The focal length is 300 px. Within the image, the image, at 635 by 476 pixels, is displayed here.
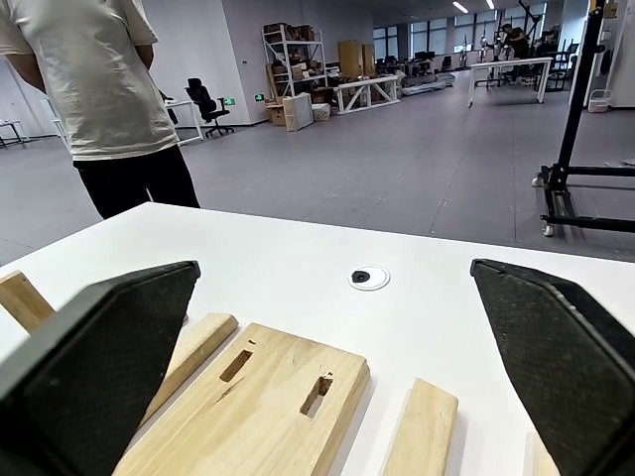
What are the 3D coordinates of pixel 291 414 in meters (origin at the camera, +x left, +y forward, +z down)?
(0.030, 0.238, 0.128)

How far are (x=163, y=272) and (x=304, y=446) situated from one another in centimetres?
19.3

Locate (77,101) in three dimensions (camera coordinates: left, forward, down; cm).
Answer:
(84.9, 101.1, -51.0)

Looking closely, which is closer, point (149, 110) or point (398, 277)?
point (398, 277)

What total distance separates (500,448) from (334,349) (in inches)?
5.70

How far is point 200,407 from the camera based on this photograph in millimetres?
255

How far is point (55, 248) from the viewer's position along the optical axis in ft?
2.180

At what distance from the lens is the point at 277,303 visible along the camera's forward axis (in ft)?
1.293

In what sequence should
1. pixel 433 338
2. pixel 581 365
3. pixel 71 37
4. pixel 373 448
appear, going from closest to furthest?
pixel 581 365
pixel 373 448
pixel 433 338
pixel 71 37

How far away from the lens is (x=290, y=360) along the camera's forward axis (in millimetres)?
282

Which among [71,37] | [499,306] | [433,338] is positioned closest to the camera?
[499,306]

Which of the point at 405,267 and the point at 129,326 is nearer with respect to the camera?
the point at 129,326

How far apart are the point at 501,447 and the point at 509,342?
0.199 metres

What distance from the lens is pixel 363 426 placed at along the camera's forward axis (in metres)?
0.246

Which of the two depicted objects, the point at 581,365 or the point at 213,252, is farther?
the point at 213,252

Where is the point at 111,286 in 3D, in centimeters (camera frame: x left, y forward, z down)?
(4.7, 6.5, 0.7)

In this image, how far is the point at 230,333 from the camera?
0.355 metres

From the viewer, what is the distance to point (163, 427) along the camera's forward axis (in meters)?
0.245

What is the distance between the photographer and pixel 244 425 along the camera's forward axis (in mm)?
236

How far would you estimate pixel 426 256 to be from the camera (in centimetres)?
43.4

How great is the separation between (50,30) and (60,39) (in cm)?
3.5

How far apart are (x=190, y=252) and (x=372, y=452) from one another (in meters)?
0.461

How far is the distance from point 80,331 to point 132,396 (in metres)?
0.021
